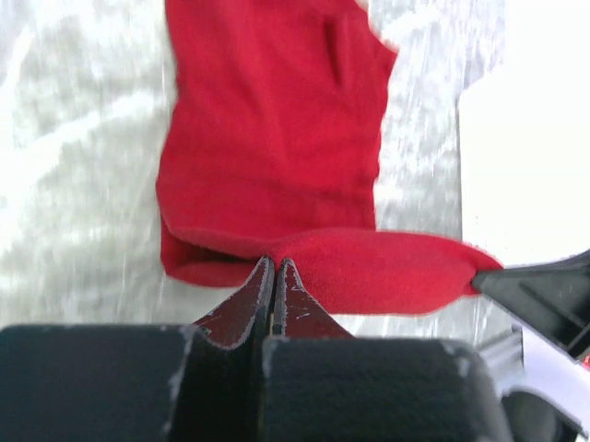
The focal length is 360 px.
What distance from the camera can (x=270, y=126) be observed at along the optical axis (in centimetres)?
32.0

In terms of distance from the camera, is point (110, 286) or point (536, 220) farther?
point (536, 220)

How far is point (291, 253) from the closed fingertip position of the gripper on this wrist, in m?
0.008

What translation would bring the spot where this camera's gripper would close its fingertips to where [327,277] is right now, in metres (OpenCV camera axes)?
(0.022, 0.008, 0.021)

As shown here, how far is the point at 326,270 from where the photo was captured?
169mm

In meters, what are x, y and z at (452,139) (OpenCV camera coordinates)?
(0.238, -0.126, 0.539)

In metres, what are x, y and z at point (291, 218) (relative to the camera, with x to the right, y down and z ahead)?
(-0.002, -0.004, 0.340)

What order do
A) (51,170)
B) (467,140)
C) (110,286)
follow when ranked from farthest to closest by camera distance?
(467,140)
(110,286)
(51,170)

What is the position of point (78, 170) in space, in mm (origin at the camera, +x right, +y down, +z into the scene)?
(-146, -36, 243)

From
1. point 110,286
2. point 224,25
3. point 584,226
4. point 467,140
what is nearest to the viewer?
point 110,286

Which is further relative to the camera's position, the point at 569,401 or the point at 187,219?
the point at 569,401

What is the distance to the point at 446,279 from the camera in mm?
257

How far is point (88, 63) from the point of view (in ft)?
0.808

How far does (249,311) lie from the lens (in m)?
0.089

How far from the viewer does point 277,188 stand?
1.079 ft

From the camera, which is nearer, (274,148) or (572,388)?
(274,148)

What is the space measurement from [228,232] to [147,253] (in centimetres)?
6.4

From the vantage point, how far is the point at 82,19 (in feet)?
0.802

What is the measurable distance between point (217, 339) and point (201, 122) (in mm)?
246

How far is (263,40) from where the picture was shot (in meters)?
0.325

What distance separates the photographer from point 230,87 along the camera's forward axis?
0.303 metres

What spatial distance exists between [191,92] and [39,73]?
100 millimetres

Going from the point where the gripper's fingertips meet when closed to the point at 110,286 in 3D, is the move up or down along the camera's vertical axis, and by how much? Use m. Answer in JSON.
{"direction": "down", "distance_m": 0.027}

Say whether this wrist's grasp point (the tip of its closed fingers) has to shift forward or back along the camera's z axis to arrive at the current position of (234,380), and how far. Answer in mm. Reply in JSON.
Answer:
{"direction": "back", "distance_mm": 99}

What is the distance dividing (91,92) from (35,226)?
9.8 cm

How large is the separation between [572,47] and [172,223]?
2.394ft

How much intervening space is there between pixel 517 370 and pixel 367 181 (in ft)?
1.787
